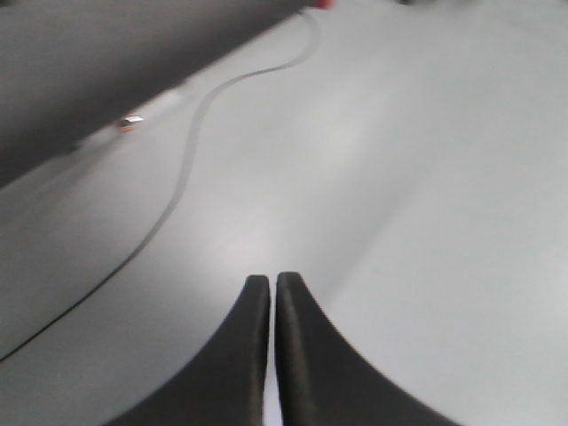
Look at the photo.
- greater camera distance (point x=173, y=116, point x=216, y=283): point x=173, y=116
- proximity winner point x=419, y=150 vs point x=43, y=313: point x=43, y=313
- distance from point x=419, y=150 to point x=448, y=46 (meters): 0.8
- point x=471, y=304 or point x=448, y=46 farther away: point x=448, y=46
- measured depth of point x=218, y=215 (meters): 1.3
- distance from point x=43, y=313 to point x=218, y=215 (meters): 0.5
